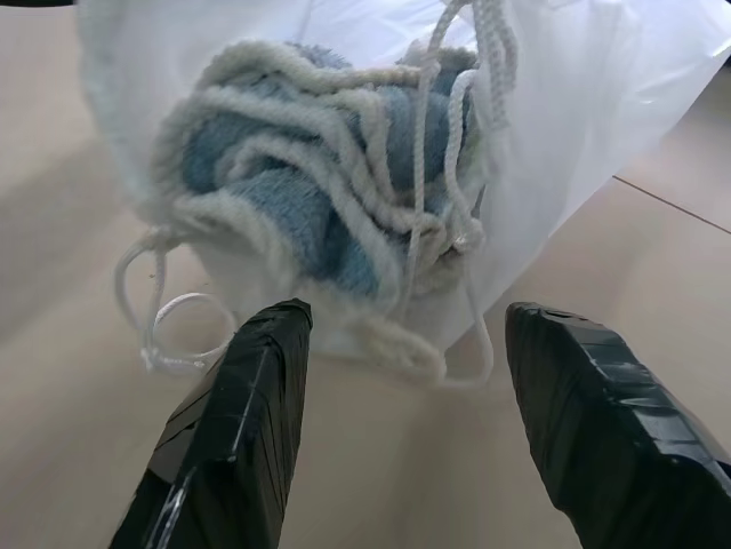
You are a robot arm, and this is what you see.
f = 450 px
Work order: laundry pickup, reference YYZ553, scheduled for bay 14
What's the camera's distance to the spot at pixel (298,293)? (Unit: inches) 4.2 inches
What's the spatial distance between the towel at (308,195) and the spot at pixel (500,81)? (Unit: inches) 2.0 inches
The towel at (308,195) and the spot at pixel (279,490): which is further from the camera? the towel at (308,195)
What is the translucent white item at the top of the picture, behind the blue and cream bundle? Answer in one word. Bag
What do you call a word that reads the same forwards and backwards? A palindrome
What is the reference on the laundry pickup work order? YYZ553
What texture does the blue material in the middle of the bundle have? It has a soft, fuzzy, looped-looking texture.
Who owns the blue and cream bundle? Can't tell from the photo
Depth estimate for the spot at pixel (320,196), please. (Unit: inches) 4.0 inches
